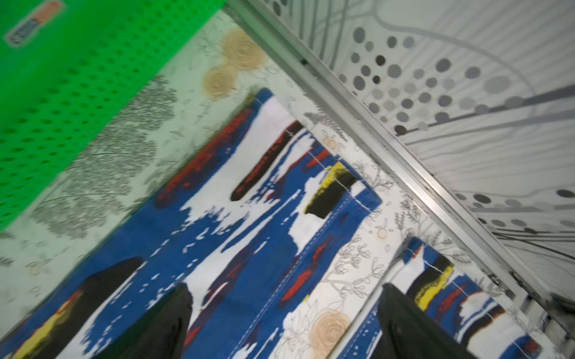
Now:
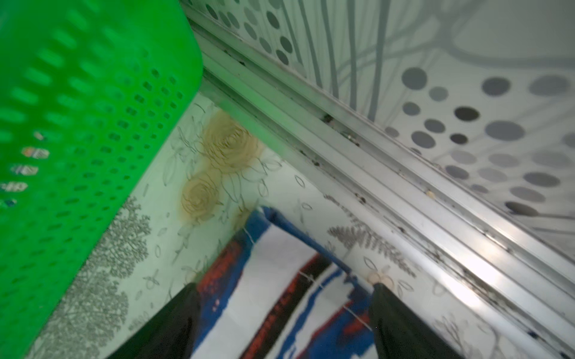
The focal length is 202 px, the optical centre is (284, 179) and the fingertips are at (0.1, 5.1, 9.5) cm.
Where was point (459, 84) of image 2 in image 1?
[378, 40]
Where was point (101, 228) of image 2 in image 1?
[136, 90]
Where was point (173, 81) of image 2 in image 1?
out of view
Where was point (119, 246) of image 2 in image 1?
[148, 108]
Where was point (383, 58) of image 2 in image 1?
[345, 19]
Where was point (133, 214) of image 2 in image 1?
[161, 87]
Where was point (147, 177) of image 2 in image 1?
[175, 61]
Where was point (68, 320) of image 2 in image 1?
[96, 159]
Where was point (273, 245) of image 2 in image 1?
[271, 110]
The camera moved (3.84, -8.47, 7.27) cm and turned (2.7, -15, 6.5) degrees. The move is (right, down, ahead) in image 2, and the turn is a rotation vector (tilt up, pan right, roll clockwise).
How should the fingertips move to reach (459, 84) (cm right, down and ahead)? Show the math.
In image 1: (378, 40)
Lens distortion: small, but non-square pixels can throw off triangulation
Depth by eye ~ 9.7 cm
Right of the camera ~ 8.5 cm
Down from the camera ~ -4.3 cm
Offset = (right, down, depth) - fingertips = (8.5, -4.3, 9.7) - (0.1, 5.1, 9.5) = (8.4, -9.4, 0.2) cm
Between the fingers? no
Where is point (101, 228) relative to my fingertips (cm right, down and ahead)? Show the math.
In image 1: (136, 90)
Lens distortion: small, but non-square pixels can throw off triangulation
Depth by eye ~ 14.0 cm
Right of the camera ~ -12.7 cm
Down from the camera ~ 3.2 cm
Offset = (right, down, depth) - fingertips = (-12.7, 3.2, 14.0) - (0.1, 5.1, 9.5) = (-12.8, -1.9, 4.5) cm
Between the fingers? no
